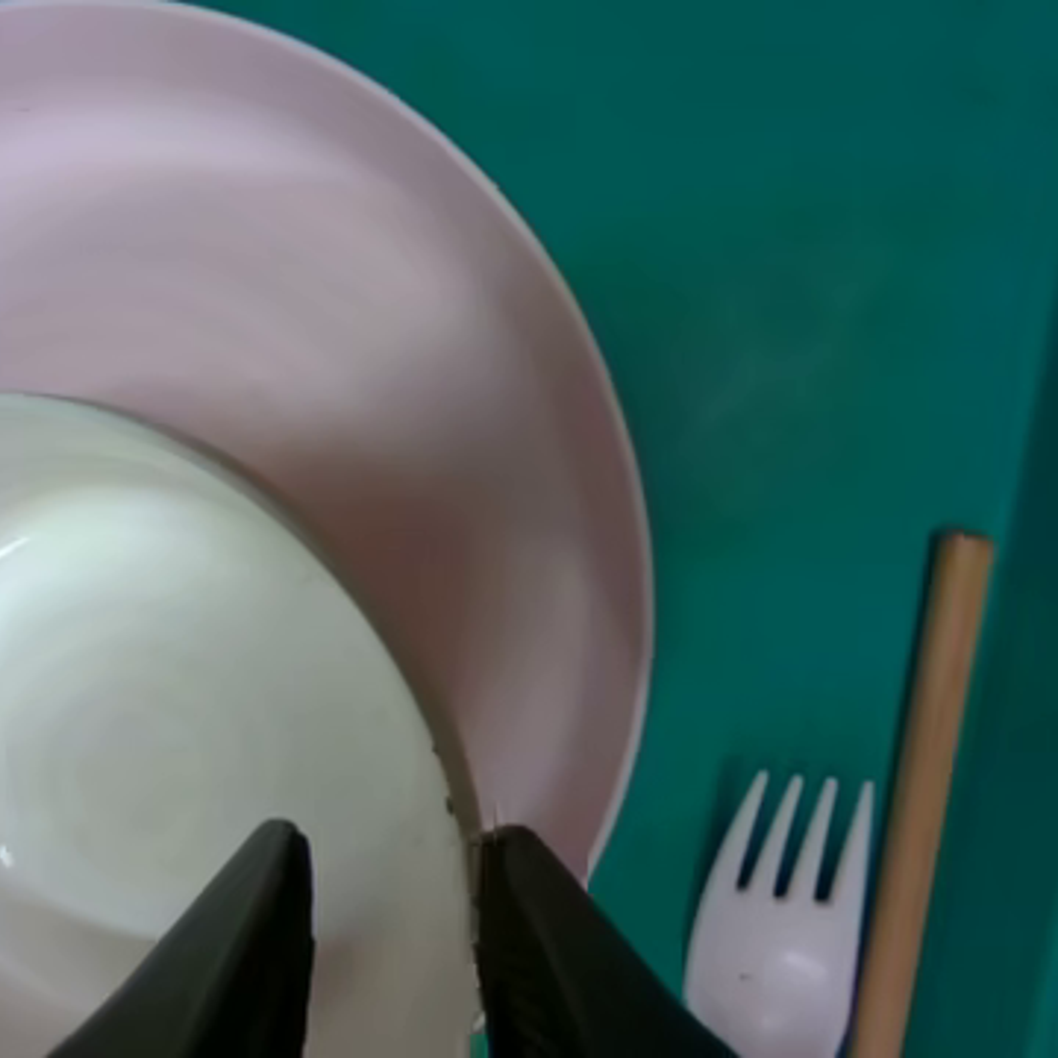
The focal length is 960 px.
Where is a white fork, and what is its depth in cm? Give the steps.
Location: (774, 941)
Edge pixels: (700, 906), (860, 926)
Size in pixels = sqrt((860 - 700)^2 + (926 - 906)^2) = 161 px
True size: about 2.4 cm
Distance from the camera = focal length * true size / size in pixels = 960 * 2.4 / 161 = 14.3 cm
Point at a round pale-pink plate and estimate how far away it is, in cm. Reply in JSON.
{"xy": [69, 201], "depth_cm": 16.3}
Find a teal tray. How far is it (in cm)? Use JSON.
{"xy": [886, 207], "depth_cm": 14.6}
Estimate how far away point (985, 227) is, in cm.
14.4
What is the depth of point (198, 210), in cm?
15.9
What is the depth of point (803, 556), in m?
0.150
